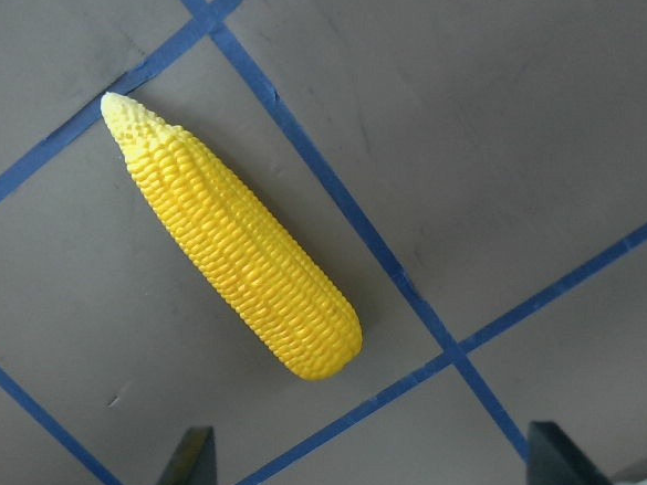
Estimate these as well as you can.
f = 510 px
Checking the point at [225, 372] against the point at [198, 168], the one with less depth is the point at [198, 168].
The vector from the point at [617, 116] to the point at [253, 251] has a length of 8 inches.
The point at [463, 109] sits 11 inches from the camera.
